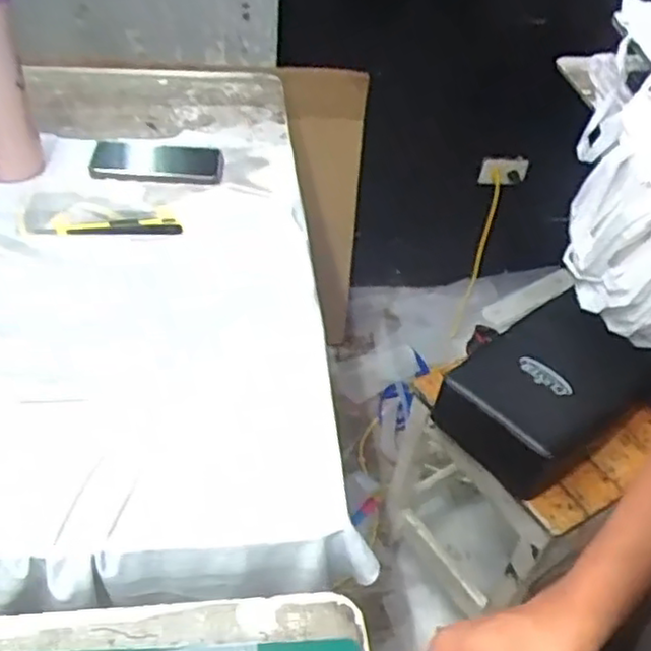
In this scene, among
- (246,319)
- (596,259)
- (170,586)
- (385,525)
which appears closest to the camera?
(170,586)

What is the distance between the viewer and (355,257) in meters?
1.903

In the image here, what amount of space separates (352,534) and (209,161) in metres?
0.565

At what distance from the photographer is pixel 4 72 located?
79.9 cm

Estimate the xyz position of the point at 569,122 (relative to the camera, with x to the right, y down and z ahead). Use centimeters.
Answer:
(59.8, -49.8, 173.2)

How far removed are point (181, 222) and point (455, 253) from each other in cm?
128.0

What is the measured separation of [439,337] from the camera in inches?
72.70

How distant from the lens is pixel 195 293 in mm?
745

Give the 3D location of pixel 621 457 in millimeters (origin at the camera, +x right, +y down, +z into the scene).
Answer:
(446, 199, 1059)

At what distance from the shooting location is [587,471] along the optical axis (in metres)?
1.041

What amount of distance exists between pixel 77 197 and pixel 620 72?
0.897 metres

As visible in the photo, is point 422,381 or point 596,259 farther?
point 422,381

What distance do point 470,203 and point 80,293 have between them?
1386 mm

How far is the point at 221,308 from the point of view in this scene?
28.86 inches

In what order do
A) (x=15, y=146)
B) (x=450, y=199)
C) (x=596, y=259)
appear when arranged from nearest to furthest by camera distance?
1. (x=15, y=146)
2. (x=596, y=259)
3. (x=450, y=199)

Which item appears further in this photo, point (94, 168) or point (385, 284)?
point (385, 284)

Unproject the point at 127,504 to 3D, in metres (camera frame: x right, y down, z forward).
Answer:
(-0.158, 0.143, 0.563)

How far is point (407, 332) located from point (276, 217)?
1026mm

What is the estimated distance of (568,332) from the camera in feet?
3.632

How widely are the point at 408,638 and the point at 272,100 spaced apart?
982 millimetres

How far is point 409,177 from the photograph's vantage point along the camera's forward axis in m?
1.797

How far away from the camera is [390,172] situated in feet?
5.774

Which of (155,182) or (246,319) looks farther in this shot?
(155,182)
